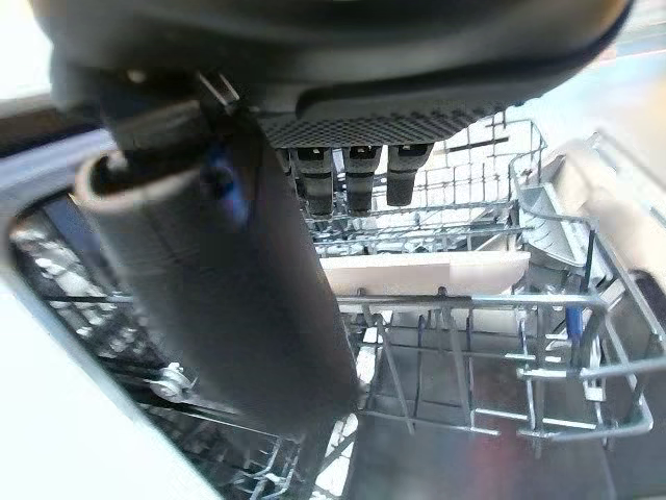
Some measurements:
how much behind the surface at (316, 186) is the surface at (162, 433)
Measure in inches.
Approx. 4.1 in.

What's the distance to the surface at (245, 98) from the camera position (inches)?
Approx. 2.3 in.

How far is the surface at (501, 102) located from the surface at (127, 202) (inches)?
Approx. 2.7 in.

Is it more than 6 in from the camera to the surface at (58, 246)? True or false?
True.

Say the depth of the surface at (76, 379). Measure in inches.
Approx. 8.0 in.

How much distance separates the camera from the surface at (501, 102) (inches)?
Approx. 2.4 in.

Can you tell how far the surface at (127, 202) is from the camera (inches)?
Approx. 1.8 in.

